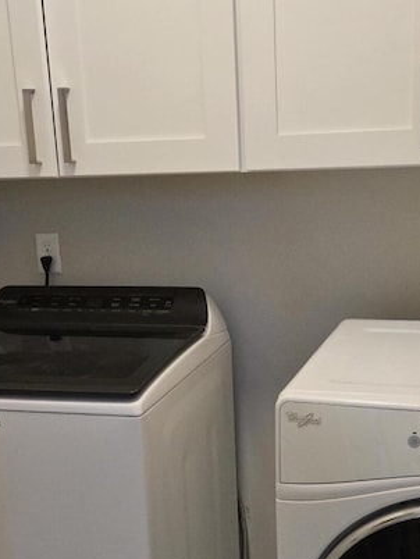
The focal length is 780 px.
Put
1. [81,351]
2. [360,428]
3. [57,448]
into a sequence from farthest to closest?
[81,351] > [57,448] > [360,428]

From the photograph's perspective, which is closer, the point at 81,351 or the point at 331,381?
the point at 331,381

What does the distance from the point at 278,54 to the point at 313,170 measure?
31cm

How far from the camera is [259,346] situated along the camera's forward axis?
6.70ft

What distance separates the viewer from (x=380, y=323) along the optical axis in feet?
5.80

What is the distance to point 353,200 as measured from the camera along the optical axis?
1927mm

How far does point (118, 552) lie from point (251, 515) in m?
0.71

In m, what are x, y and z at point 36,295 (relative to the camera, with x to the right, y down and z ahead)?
(-0.45, 0.05, 2.09)

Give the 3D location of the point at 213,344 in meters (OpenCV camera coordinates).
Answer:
(0.01, 0.16, 1.88)

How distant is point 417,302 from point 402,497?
2.53ft

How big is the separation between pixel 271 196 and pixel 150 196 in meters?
0.32

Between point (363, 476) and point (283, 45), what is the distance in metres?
0.87

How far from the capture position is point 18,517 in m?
1.55

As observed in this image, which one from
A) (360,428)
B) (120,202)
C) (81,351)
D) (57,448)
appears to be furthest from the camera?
(120,202)

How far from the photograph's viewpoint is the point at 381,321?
1784 mm

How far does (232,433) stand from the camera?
2.04 meters

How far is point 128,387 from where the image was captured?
1.47 meters

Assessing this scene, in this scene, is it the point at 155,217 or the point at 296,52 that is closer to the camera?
the point at 296,52

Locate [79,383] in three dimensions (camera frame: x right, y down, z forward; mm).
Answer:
(-249, 201, 1509)

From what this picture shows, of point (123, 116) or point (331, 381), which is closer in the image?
point (331, 381)

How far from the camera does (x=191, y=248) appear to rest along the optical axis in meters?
2.06

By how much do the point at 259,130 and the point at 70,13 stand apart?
0.47 metres

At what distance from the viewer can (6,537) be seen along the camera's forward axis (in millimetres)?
1563
